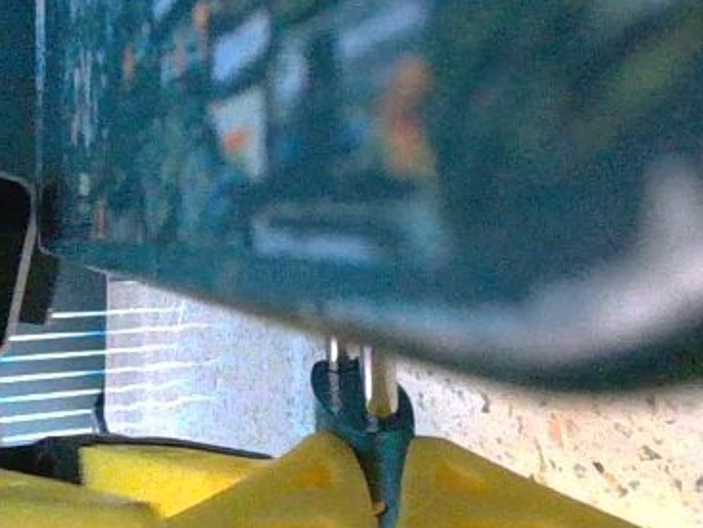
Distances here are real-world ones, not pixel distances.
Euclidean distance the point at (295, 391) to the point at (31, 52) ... 525 millimetres
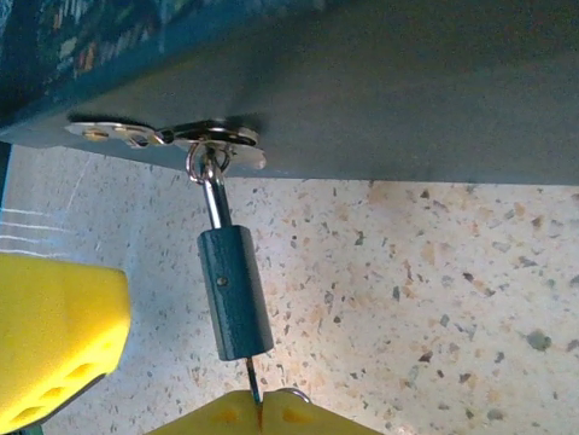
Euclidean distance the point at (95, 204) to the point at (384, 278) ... 211 millimetres
